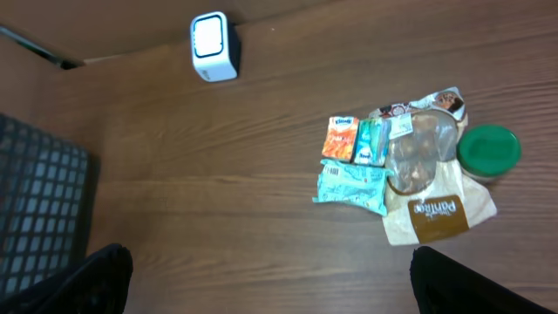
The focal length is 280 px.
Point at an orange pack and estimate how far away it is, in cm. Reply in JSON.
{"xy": [343, 125], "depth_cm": 49.2}
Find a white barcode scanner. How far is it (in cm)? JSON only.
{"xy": [214, 36], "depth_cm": 59.5}
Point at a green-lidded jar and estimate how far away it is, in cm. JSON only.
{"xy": [489, 146], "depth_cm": 35.4}
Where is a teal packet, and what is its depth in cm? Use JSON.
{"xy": [351, 183], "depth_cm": 46.3}
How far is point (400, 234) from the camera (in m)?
0.422
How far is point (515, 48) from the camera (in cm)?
44.9
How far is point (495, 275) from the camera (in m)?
0.382
